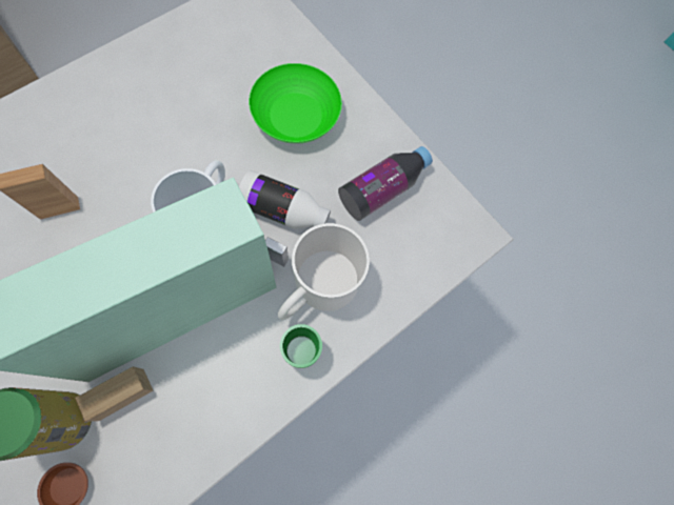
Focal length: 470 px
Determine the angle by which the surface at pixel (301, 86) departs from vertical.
Approximately 52 degrees
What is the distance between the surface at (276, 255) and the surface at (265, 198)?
Approximately 8cm
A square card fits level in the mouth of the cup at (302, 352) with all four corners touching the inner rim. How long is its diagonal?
Approximately 4cm
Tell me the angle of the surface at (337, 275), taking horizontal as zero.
Approximately 0 degrees
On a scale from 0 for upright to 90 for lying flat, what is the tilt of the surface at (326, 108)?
Approximately 52 degrees
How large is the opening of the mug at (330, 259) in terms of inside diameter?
Approximately 8cm
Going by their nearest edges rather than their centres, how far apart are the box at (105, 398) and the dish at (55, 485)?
Approximately 5cm
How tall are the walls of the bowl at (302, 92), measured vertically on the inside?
Approximately 3cm
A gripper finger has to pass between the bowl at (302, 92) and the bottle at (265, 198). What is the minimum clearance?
Approximately 6cm
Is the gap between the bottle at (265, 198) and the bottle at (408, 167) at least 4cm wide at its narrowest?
No
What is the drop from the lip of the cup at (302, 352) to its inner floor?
Approximately 5cm
